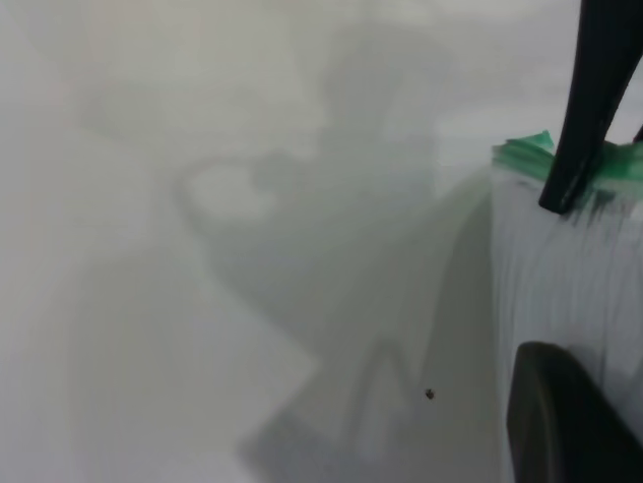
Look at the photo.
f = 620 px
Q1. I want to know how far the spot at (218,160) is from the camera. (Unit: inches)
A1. 13.2 in

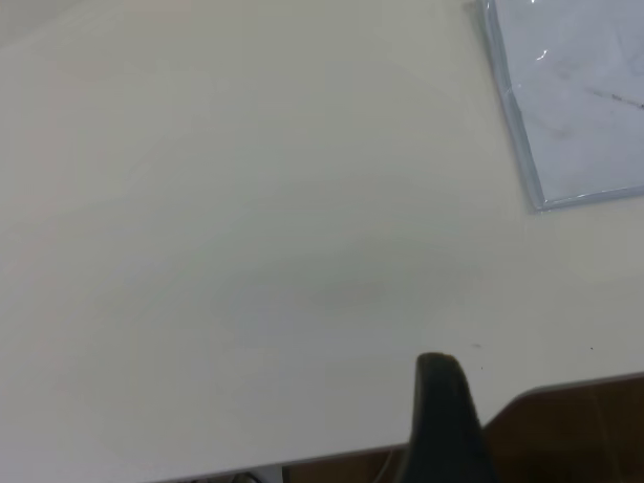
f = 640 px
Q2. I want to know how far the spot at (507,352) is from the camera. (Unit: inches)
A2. 18.5 in

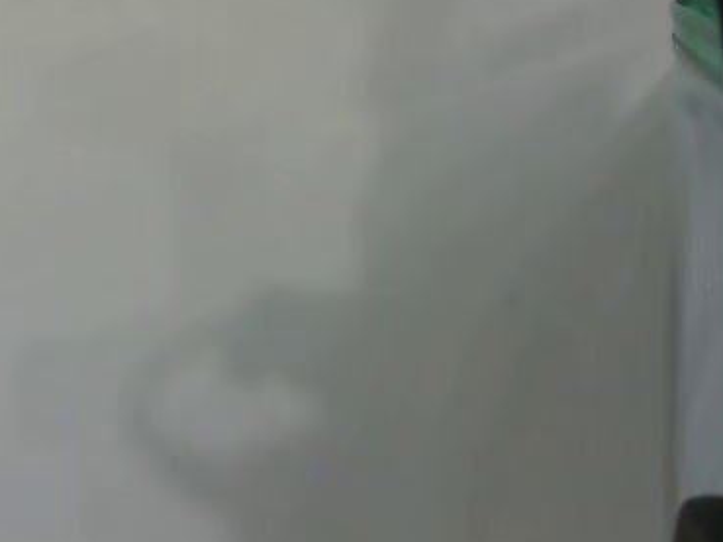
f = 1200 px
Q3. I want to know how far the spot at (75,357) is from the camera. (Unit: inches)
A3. 12.9 in

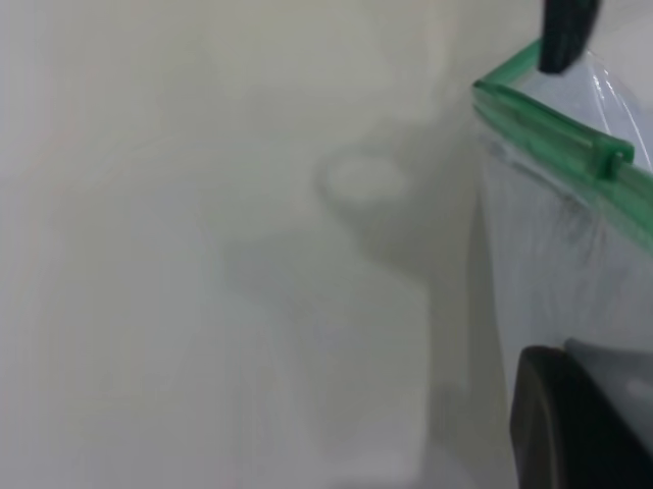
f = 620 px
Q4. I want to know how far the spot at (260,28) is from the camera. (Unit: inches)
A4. 15.5 in

